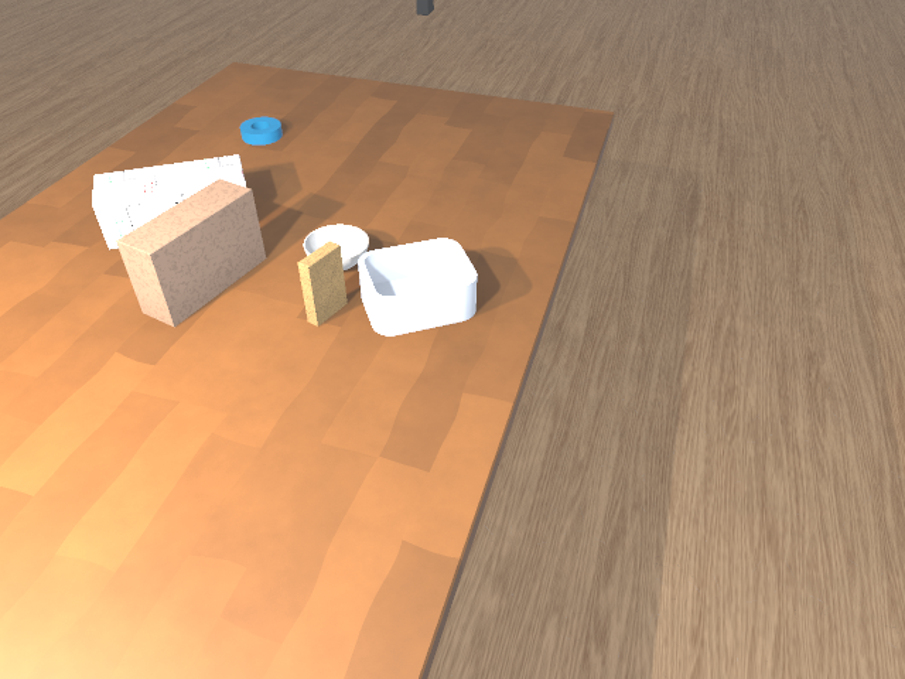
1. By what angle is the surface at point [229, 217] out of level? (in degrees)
90
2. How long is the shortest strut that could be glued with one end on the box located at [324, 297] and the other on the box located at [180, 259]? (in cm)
12.9
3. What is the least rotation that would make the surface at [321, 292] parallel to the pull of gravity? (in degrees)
0
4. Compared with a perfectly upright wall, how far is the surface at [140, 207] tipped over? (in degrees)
0
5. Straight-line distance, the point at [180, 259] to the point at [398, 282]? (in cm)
25.6
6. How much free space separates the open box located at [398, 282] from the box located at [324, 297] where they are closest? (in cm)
1.9
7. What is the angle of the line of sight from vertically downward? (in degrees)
48
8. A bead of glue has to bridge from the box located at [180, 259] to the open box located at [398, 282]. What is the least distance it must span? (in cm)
15.2
